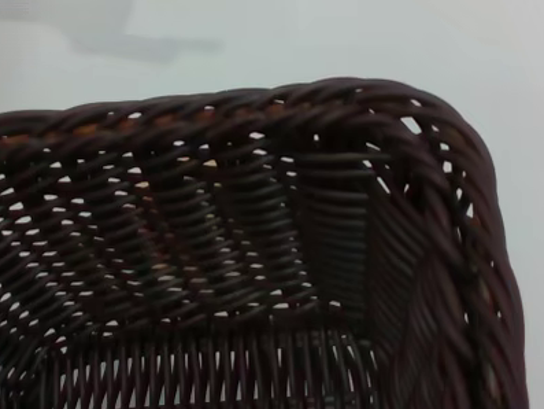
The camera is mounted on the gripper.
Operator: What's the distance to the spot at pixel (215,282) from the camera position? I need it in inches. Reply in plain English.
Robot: The estimated depth of the spot at pixel (215,282) from the camera is 14.2 inches.
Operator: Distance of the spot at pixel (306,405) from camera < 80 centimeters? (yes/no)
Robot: yes
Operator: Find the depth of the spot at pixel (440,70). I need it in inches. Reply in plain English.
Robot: The spot at pixel (440,70) is at a depth of 21.2 inches.
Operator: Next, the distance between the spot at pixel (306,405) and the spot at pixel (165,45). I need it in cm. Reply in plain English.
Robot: As the crow flies, the spot at pixel (306,405) to the spot at pixel (165,45) is 27.4 centimeters.
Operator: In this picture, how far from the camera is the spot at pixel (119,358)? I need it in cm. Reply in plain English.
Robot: The distance from the camera to the spot at pixel (119,358) is 37.1 centimeters.
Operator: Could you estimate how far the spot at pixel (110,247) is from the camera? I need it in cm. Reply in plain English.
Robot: In this image, the depth of the spot at pixel (110,247) is roughly 33.9 centimeters.
